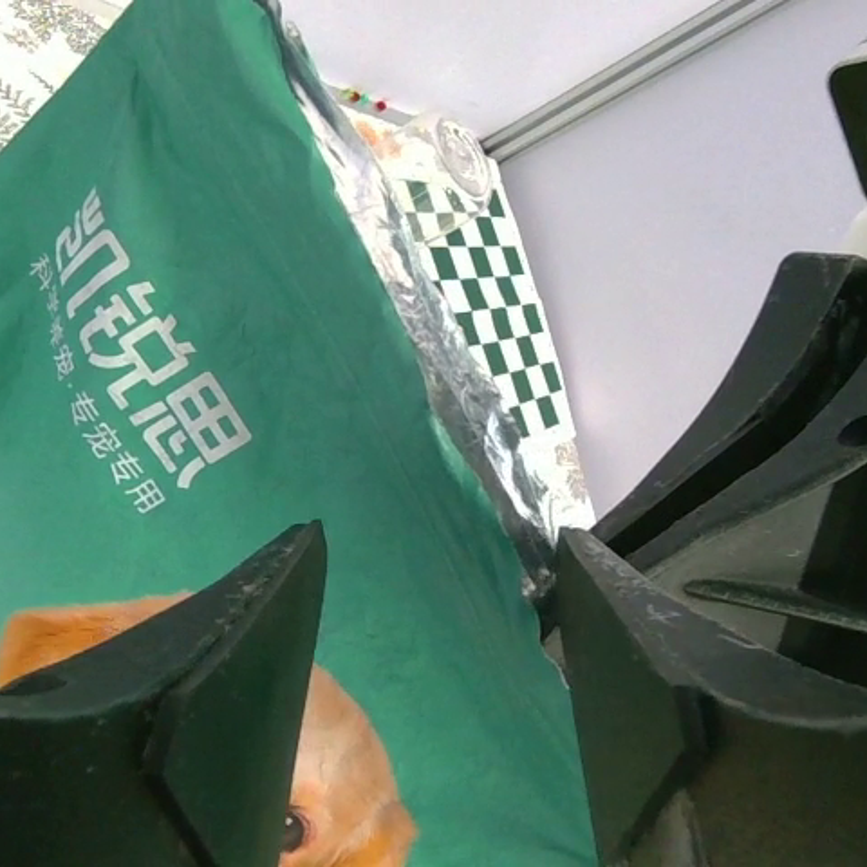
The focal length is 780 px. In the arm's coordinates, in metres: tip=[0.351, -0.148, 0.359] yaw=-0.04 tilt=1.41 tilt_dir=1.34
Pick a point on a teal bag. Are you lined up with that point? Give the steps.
Teal bag: pixel (132, 396)
Going straight down, the gripper lands at: (366, 558)
Error right in the picture ≈ -0.039 m
Error up in the picture ≈ 0.032 m
Picture right, in the arm's axes = (cos(yaw), sin(yaw)) = (cos(-0.04), sin(-0.04)) = (0.999, -0.040)
Picture up, in the arm's axes = (-sin(yaw), cos(yaw)) = (0.040, 0.999)
Move = error right × picture right + error up × picture up = -0.039 × (0.999, -0.040) + 0.032 × (0.040, 0.999) = (-0.038, 0.034) m
New position = tip + move = (0.351, -0.148) + (-0.038, 0.034) = (0.313, -0.114) m
Length of the move = √((-0.038)² + 0.034²) = 0.051 m
Lined up (within 0.02 m)? 0.051 ≥ 0.02, so no
